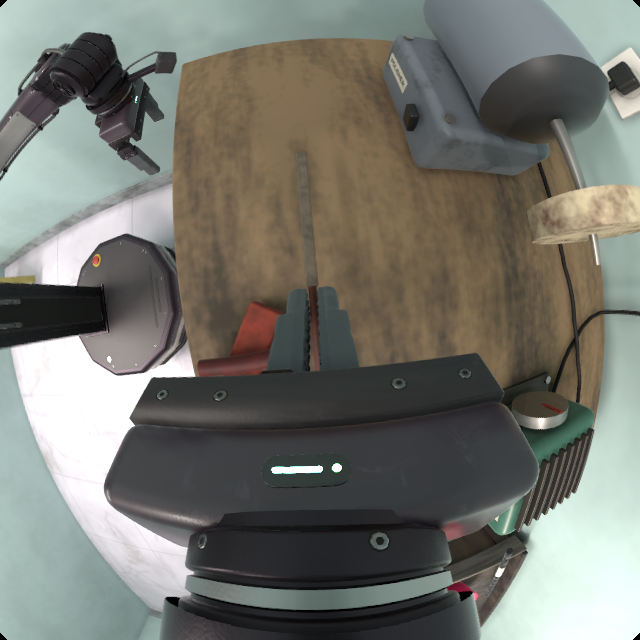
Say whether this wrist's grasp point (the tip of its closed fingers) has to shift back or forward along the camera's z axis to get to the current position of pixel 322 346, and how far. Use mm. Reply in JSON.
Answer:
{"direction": "back", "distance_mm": 54}

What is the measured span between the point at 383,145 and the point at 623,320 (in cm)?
41.6

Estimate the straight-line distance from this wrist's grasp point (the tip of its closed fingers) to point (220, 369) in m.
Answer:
0.089

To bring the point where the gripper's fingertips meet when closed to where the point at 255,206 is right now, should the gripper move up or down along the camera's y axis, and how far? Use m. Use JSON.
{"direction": "up", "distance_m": 0.088}

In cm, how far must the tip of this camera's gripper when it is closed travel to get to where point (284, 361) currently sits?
6.8

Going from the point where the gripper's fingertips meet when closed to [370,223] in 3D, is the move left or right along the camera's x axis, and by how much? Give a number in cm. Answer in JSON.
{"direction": "right", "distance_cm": 4.8}

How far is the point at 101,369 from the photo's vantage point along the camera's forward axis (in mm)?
1029

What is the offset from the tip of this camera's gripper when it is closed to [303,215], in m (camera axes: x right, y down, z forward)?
(-0.007, -0.056, -0.001)

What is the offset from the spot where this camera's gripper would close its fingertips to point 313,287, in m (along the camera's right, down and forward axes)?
(0.000, -0.009, 0.000)

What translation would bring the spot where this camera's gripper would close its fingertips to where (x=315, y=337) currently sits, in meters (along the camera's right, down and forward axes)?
(0.001, 0.022, 0.002)

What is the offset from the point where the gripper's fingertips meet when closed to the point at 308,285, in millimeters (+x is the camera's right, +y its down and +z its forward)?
(-3, -10, 2)

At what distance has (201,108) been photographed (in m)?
0.204

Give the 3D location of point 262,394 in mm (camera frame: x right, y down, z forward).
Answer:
(-16, 21, 71)

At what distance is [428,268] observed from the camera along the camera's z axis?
0.226 metres

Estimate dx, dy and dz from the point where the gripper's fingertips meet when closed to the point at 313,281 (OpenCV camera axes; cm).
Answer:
(0.0, -1.3, 0.2)

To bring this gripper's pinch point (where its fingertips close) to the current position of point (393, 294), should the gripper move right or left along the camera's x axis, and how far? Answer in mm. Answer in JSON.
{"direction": "right", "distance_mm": 67}

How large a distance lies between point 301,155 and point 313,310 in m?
0.107

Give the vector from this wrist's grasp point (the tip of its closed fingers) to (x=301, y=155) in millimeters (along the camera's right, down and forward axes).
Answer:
(-9, -101, -3)

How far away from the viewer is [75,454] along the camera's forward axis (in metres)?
1.045
